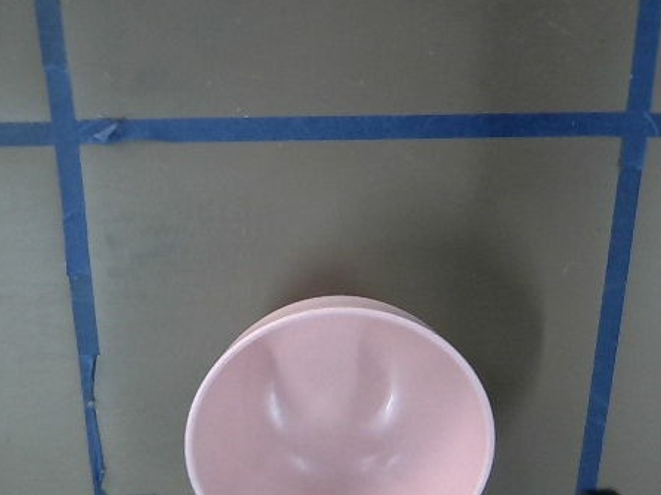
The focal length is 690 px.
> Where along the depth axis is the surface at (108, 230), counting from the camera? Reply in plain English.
The distance from the camera to the surface at (108, 230) is 0.289 metres.
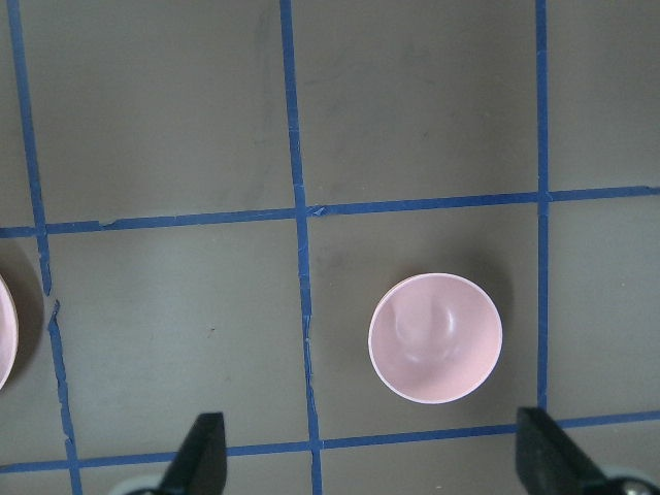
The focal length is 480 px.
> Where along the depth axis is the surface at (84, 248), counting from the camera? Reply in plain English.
The distance from the camera to the surface at (84, 248) is 0.445 metres.
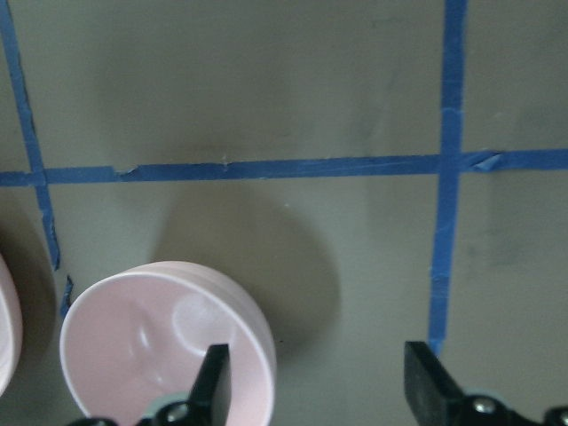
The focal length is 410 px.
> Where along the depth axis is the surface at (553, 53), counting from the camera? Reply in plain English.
The distance from the camera to the surface at (553, 53) is 0.181 metres.
